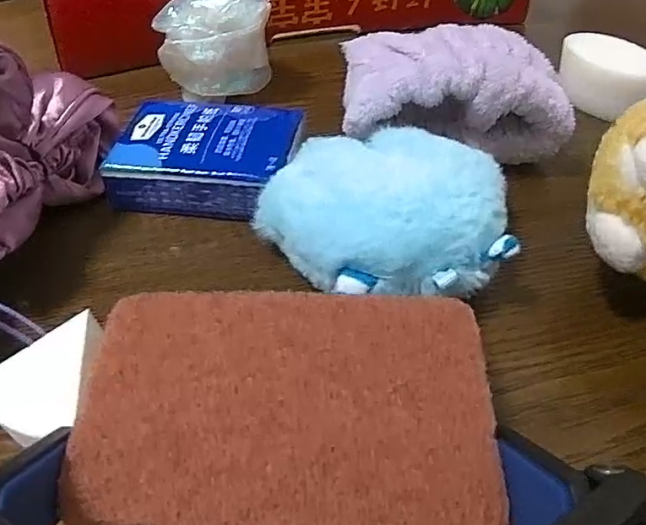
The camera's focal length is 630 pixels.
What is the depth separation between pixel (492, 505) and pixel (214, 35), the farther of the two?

17.2 centimeters

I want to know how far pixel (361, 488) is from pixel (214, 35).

23.8 centimeters

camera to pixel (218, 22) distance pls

29.1 centimeters

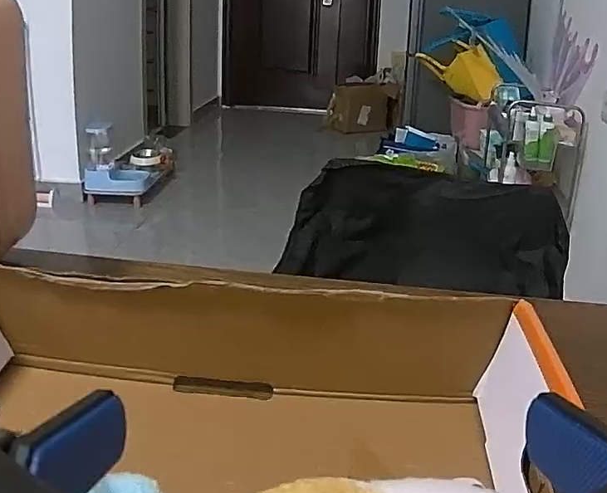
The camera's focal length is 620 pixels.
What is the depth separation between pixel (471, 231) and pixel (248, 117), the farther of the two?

338.1 centimeters

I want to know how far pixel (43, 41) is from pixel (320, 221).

197.6 centimeters

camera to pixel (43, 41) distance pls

246.2 centimeters

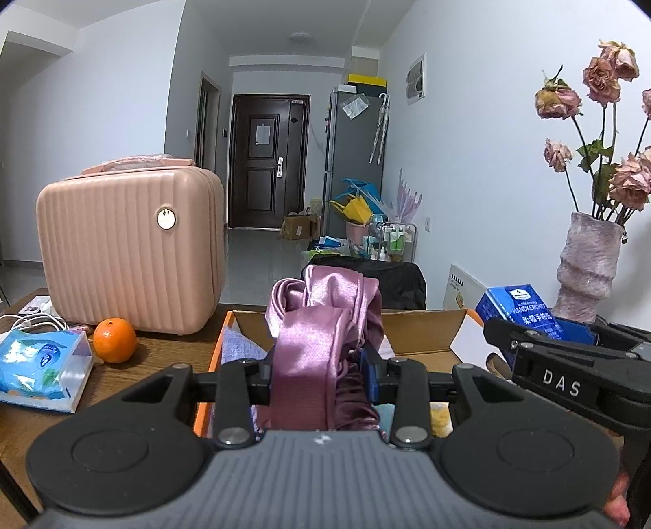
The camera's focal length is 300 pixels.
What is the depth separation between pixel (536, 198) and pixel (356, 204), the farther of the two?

171.2 centimeters

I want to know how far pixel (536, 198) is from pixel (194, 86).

314.9 centimeters

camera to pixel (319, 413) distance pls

10.5 centimeters

